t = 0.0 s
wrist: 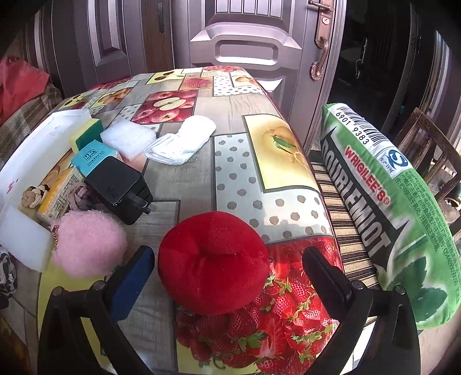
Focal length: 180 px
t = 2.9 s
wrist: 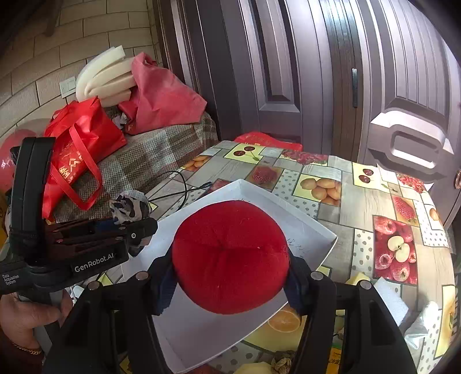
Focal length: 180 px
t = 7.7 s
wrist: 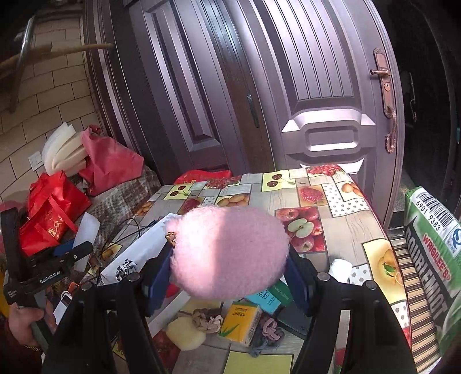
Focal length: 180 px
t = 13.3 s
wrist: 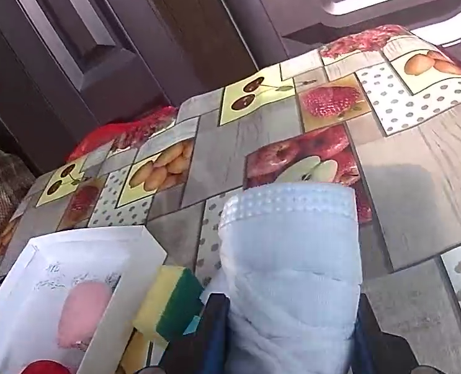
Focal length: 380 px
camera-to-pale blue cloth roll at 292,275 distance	9.6 centimetres.
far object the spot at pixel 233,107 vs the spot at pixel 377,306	The spot at pixel 233,107.
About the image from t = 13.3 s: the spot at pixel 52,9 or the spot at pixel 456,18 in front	The spot at pixel 456,18.
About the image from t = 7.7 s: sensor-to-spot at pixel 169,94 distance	86.2 centimetres.
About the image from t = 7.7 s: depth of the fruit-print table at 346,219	37.8 centimetres.
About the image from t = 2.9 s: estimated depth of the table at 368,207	32.2 centimetres.
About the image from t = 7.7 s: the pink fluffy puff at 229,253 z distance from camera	9.2 centimetres.
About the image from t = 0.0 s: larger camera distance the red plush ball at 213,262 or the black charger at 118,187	The black charger.
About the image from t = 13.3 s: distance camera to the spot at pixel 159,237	42.6 centimetres.
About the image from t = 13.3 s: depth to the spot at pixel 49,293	44.7 centimetres.
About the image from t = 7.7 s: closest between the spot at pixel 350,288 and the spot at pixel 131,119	The spot at pixel 350,288.
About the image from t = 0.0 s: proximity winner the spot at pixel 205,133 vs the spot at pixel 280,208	The spot at pixel 280,208.
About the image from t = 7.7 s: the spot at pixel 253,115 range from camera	69.0 centimetres.
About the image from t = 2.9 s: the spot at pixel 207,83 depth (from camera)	68.4 centimetres.
